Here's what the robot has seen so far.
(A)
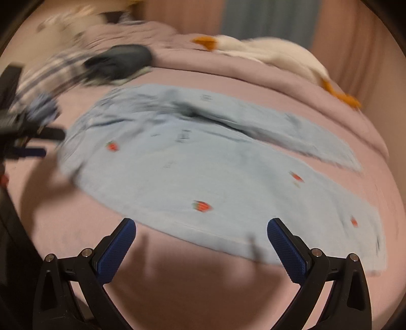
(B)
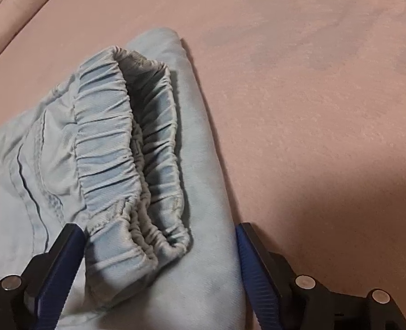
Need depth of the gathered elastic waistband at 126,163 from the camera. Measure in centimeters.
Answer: 11 cm.
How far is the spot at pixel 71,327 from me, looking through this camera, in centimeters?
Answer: 12 cm.
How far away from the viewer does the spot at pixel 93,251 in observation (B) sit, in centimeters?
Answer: 10 cm.
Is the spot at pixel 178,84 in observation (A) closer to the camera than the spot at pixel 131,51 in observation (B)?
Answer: No.
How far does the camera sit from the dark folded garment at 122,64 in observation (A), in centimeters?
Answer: 36 cm.
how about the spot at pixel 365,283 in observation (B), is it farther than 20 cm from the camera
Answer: No.
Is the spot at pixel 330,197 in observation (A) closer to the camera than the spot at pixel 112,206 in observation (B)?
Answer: No.
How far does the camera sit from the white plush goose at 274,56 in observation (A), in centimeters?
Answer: 40 cm.
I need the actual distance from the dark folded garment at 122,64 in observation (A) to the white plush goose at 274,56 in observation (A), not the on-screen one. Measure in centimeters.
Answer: 52 cm.
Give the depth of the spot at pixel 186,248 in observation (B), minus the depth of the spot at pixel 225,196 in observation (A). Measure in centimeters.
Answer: -6 cm.
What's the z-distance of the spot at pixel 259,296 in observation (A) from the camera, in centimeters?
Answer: 11 cm.
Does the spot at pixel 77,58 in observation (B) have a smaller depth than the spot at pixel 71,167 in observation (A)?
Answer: No.
